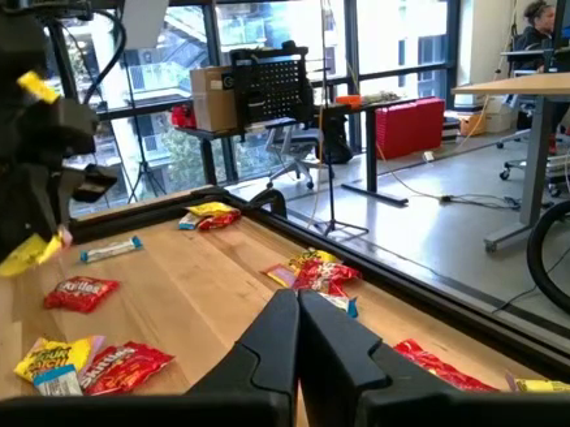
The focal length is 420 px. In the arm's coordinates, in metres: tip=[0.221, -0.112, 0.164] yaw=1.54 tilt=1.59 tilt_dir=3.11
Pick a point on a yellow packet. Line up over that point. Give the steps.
Yellow packet: pixel (51, 356)
Where the gripper would land: below the image
Gap right in the image ≈ -0.224 m
Gap up in the image ≈ 0.235 m
Image right, in the arm's axes = (cos(yaw), sin(yaw)) = (cos(1.54), sin(1.54)) = (0.031, 1.000)
Image up, in the arm's axes = (-sin(yaw), cos(yaw)) = (-1.000, 0.031)
Move = gap right × image right + gap up × image up = -0.224 × (0.031, 1.000) + 0.235 × (-1.000, 0.031) = (-0.242, -0.217) m
Goal = tip + move = (0.221, -0.112) + (-0.242, -0.217) = (-0.021, -0.329) m
Length of the move = √((-0.242)² + (-0.217)²) = 0.325 m
Lined up before moving (within 0.02 m)? 0.325 ≥ 0.02, so no
